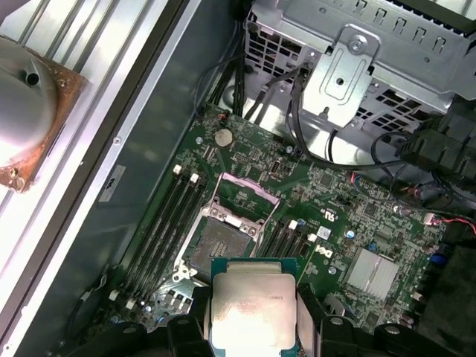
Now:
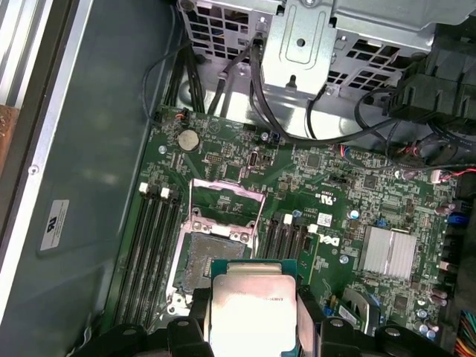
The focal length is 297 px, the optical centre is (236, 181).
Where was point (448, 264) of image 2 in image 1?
[420, 296]
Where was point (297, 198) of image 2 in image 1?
[305, 209]
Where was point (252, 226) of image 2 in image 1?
[261, 223]
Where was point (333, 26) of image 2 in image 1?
[370, 73]
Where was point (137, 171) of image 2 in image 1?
[173, 154]
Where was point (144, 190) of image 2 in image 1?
[177, 172]
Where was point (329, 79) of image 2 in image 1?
[356, 114]
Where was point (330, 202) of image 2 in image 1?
[332, 219]
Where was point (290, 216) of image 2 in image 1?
[295, 223]
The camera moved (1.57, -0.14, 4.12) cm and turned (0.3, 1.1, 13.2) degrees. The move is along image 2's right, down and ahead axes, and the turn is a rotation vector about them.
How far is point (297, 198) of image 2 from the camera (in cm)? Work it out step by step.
Same point in image 1: (305, 209)
Lens distortion: small
Without the rotation = (305, 209) rotated by (-0.3, -1.1, -13.2) degrees = (304, 195)
Parallax in x = 304 - 297 = 7 px, too small to triangulate
Depth by eye ~ 28.6 cm
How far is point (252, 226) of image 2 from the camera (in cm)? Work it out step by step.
Same point in image 1: (261, 223)
Lens distortion: small
Without the rotation = (261, 223) rotated by (-0.3, -1.1, -13.2) degrees = (264, 218)
Parallax in x = 264 - 252 = 12 px
Pixels from centre = 264 - 236 = 28 px
Depth = (focal length * move right - pixels from centre * move ahead) / parallax = (297 * 1.57 - 28 * 4.12) / 12 = (466.29 - 115.36) / 12 = 350.93 / 12 = 29.2 cm
